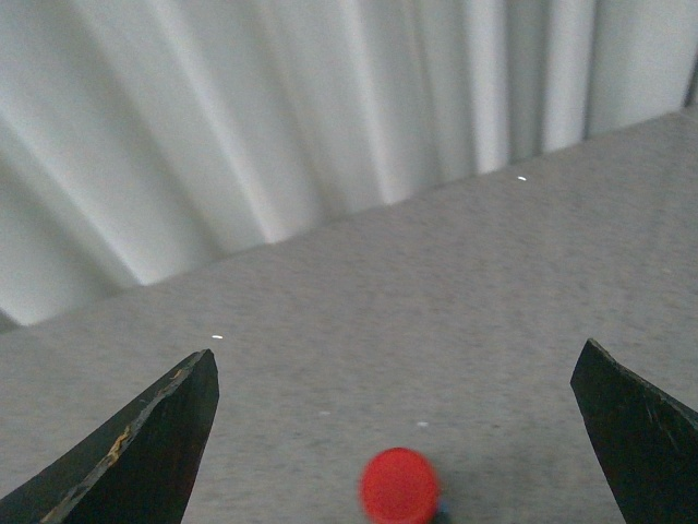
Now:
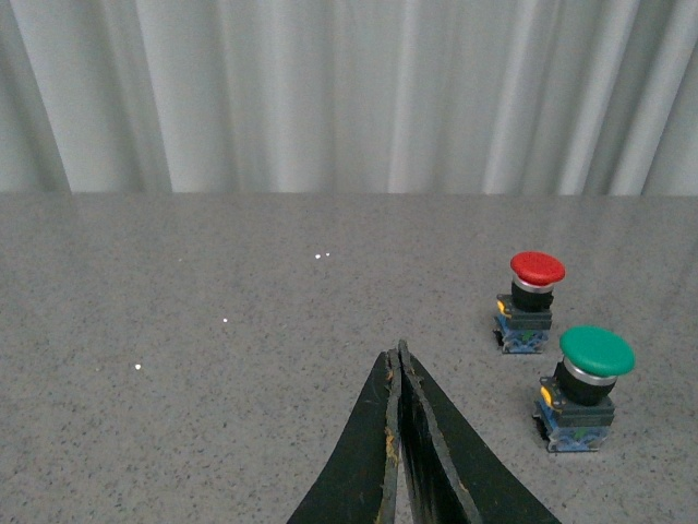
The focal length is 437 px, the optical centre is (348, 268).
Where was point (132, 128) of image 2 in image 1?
out of view
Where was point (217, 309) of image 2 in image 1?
out of view
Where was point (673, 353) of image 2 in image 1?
hidden
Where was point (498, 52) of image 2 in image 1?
[335, 27]
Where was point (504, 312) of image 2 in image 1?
out of view
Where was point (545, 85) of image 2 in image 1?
[416, 45]
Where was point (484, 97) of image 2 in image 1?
[341, 89]
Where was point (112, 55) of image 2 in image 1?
out of view
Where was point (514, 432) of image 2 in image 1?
out of view
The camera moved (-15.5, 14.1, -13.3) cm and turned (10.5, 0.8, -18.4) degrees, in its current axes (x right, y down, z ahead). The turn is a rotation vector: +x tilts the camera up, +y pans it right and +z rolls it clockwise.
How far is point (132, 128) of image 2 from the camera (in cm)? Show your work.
In image 1: out of view, so can't triangulate
Depth: about 63.1 cm
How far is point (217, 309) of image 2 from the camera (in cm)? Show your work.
In image 1: out of view, so can't triangulate
Depth: about 39.5 cm
